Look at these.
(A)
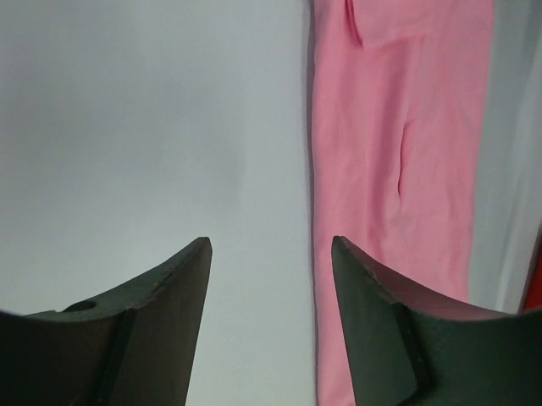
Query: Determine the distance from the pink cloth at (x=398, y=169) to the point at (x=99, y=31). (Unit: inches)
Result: Best guess: 9.9 in.
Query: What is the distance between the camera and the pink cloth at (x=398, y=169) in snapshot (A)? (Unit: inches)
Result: 12.0 in, roughly.
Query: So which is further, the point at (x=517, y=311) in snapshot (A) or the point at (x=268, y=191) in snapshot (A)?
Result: I'd go with the point at (x=517, y=311) in snapshot (A).
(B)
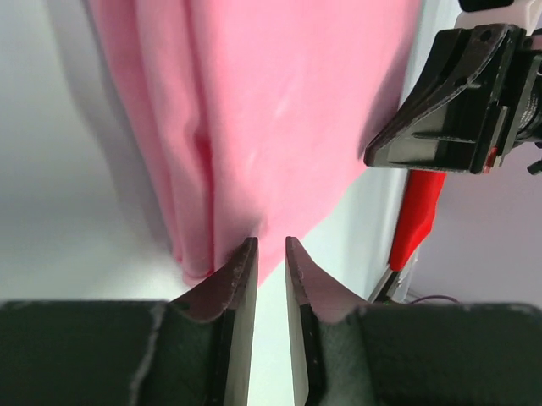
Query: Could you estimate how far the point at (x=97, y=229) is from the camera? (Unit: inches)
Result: About 4.3 in.
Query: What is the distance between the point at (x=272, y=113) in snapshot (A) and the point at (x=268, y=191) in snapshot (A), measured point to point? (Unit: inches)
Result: Roughly 2.2 in in a straight line.
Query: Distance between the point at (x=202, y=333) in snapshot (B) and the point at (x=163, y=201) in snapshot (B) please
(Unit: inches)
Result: About 3.3 in, straight-line.
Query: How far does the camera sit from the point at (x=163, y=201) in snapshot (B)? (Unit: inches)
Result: 4.8 in from the camera.
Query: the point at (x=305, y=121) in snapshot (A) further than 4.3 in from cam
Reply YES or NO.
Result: YES
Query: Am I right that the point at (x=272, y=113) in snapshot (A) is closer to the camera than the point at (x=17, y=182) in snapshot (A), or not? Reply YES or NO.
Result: NO
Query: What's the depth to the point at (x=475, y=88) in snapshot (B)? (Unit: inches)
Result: About 8.9 in from the camera.
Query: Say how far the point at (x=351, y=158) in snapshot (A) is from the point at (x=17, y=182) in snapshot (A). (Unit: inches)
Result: About 8.9 in apart.
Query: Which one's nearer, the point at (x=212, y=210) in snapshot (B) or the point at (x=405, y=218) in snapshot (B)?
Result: The point at (x=212, y=210) in snapshot (B), it seems.
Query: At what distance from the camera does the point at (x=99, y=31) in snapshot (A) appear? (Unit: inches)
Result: About 7.1 in.
